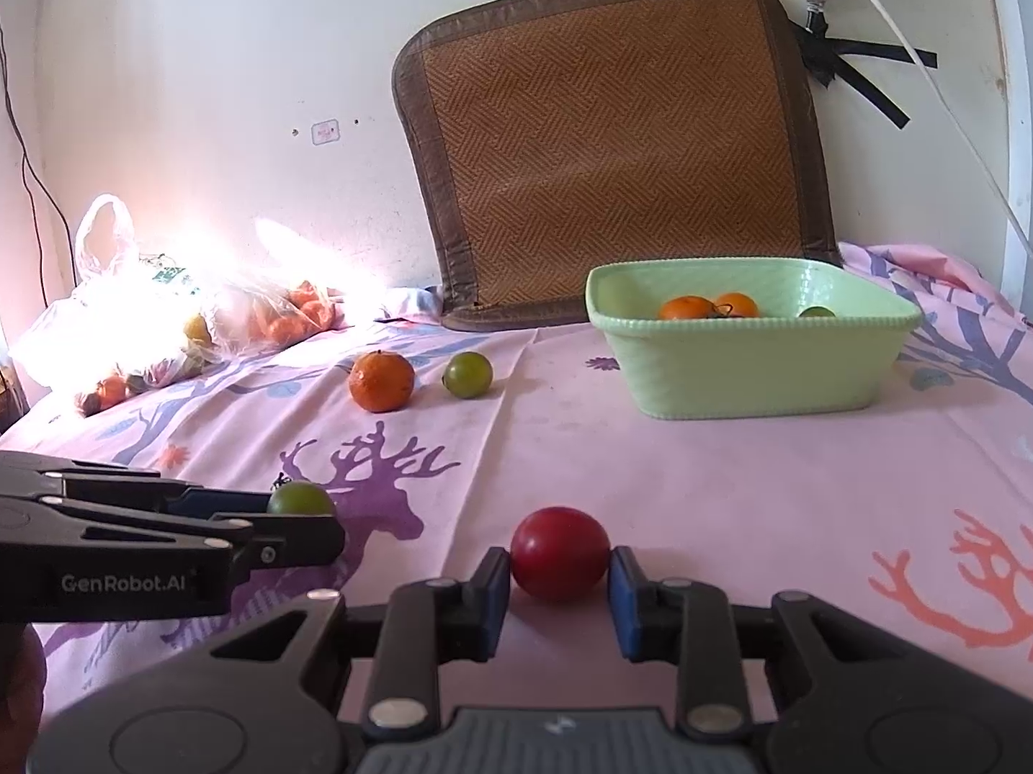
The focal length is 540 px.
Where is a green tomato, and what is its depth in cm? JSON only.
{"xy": [466, 379], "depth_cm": 30.0}
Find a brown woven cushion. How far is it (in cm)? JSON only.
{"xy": [582, 125], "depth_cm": 43.8}
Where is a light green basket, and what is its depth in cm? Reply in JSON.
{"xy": [774, 366], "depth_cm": 22.9}
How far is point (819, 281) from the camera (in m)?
0.337
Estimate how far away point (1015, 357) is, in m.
0.288
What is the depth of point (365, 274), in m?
0.551
